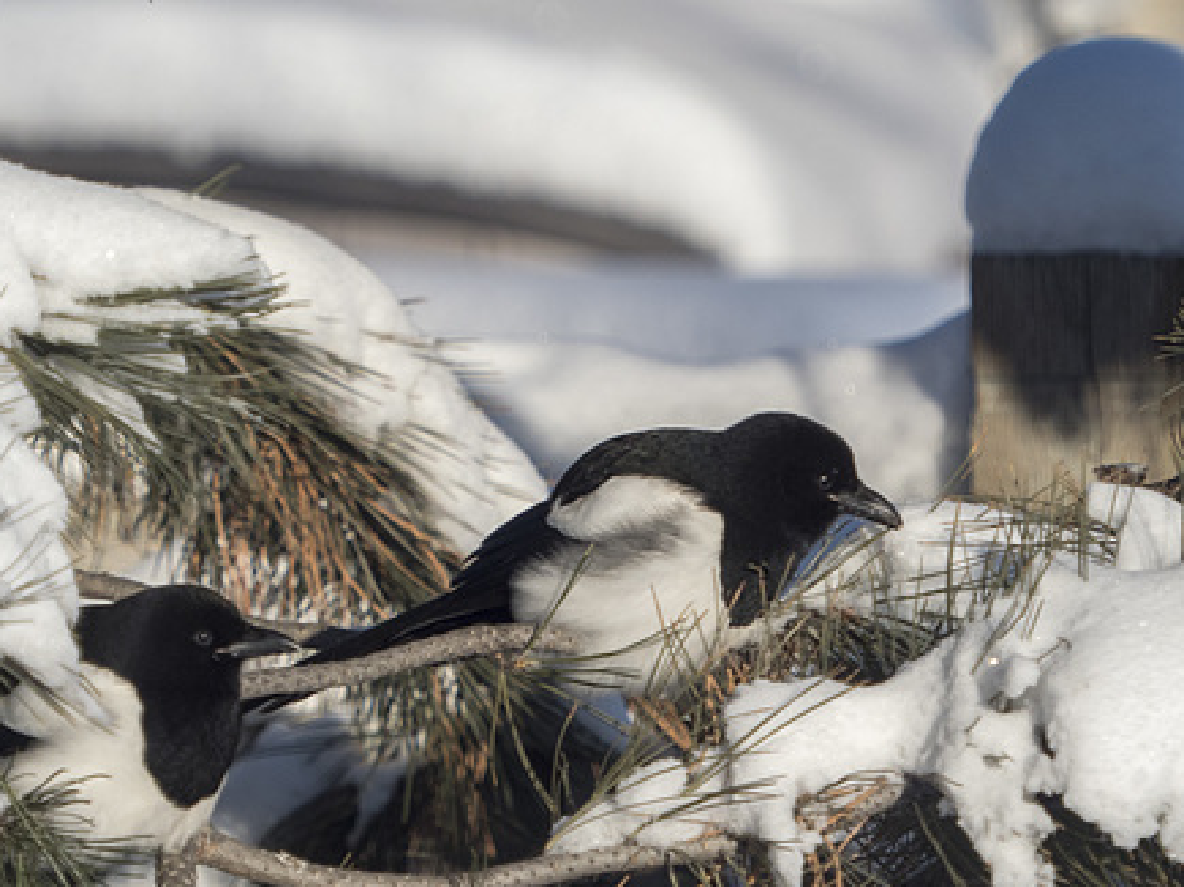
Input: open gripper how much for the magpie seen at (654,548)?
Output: 0.11 m.
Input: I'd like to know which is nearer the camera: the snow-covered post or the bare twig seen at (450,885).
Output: The bare twig.
